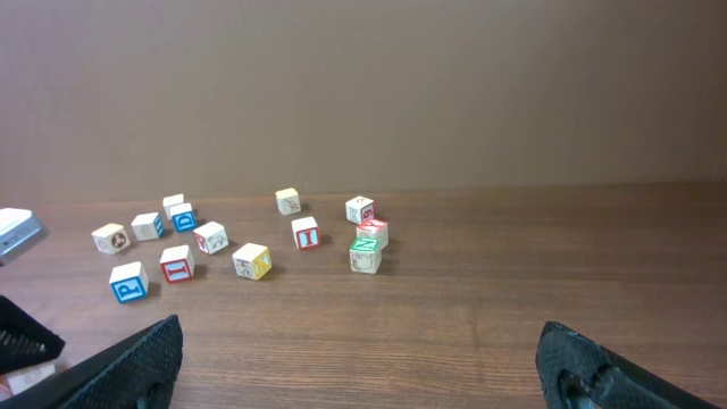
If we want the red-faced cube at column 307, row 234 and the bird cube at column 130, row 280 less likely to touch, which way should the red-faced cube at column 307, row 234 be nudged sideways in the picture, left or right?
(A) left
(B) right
(B)
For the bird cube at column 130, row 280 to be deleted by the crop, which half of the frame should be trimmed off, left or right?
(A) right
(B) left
(B)
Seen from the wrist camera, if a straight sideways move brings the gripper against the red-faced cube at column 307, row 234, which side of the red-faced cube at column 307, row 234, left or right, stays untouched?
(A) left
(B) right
(A)
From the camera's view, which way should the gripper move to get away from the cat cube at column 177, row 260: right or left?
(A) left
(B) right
(B)
